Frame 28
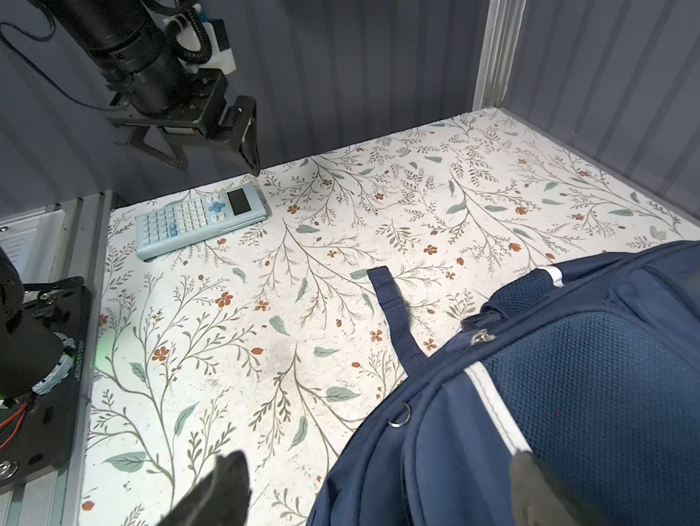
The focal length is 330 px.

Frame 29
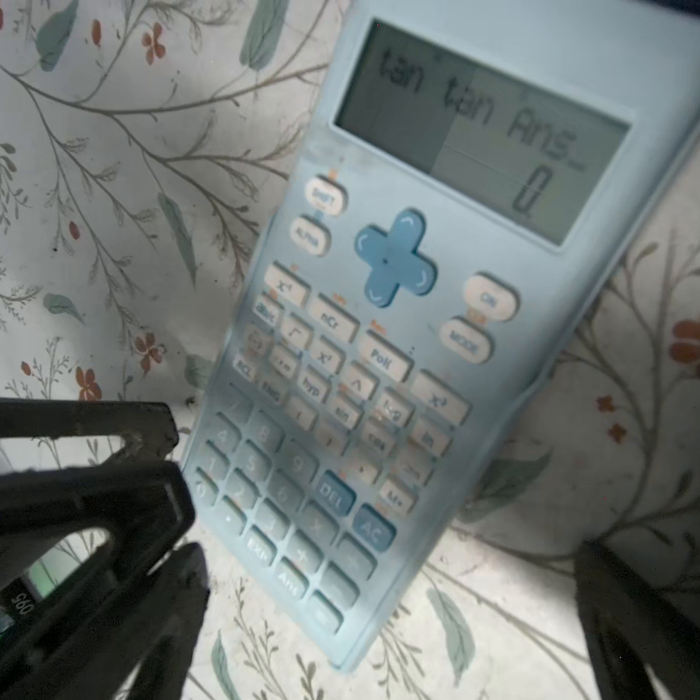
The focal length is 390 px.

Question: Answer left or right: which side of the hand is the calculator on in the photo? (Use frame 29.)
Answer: Right.

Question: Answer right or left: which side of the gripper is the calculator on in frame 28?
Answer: Left.

